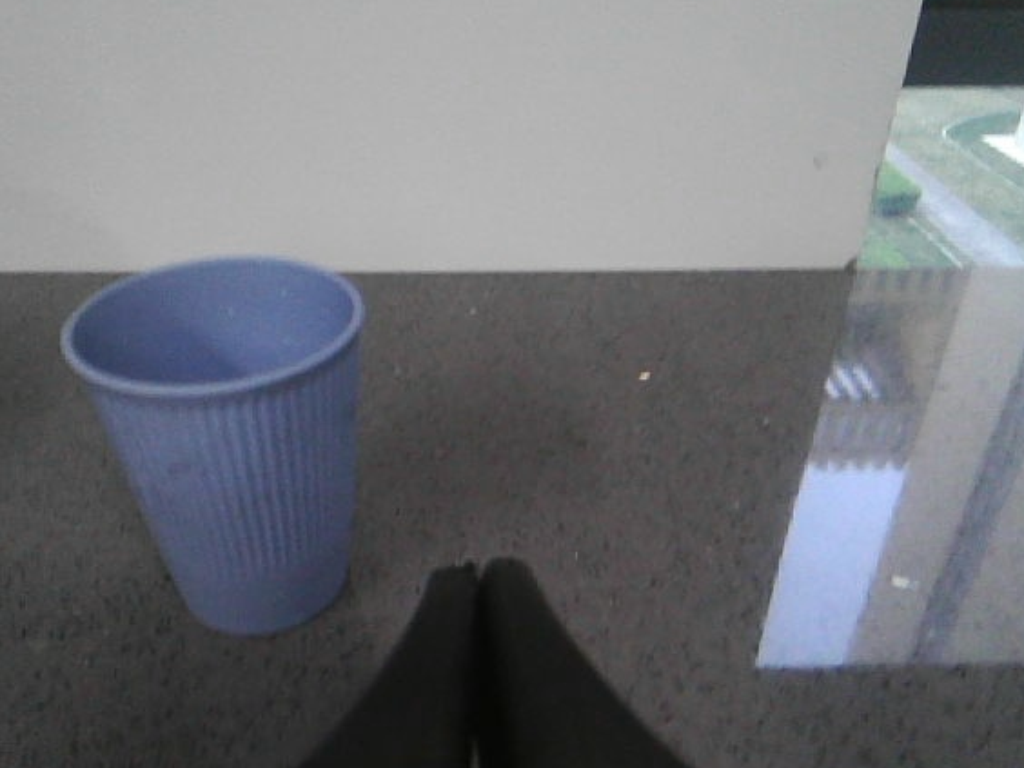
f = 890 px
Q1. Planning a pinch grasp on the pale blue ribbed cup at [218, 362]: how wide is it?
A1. approximately 6.9 centimetres

